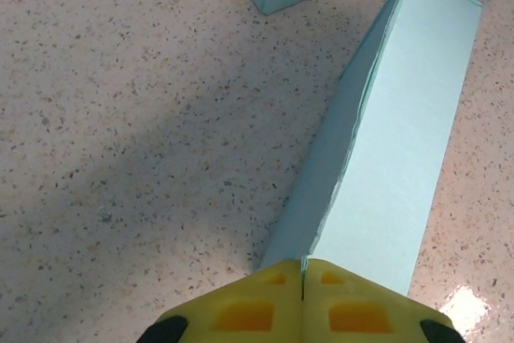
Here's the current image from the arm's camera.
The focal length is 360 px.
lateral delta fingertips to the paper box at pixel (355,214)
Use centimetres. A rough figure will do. 2cm to the right.
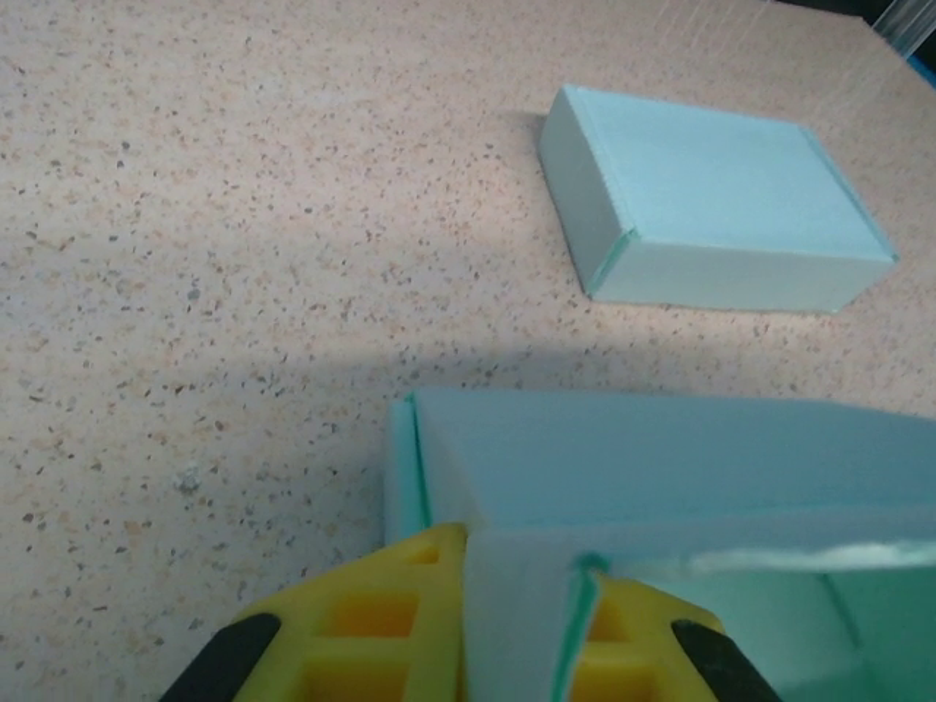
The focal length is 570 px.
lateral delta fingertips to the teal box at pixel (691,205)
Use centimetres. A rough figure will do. 9cm to the right.
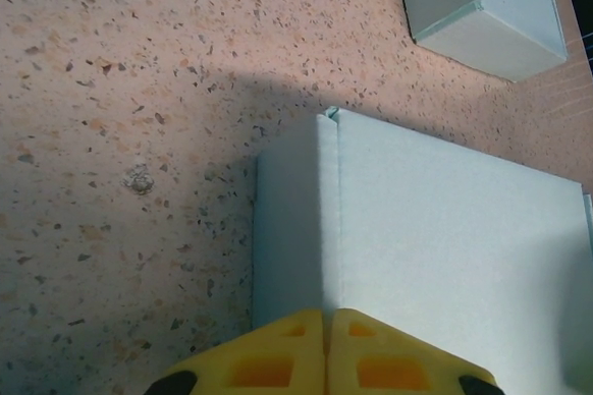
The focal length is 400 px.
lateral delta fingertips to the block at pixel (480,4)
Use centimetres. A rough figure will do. 8cm to the right.
